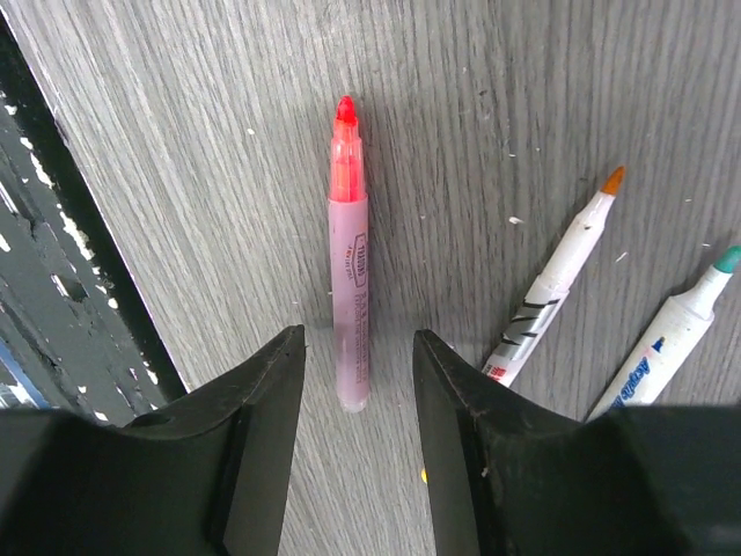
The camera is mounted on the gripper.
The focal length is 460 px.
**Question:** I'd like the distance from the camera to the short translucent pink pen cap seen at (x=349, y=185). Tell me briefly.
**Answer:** Depth: 120 millimeters.

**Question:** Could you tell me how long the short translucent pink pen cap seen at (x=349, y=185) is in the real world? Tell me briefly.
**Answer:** I'd guess 26 millimeters.

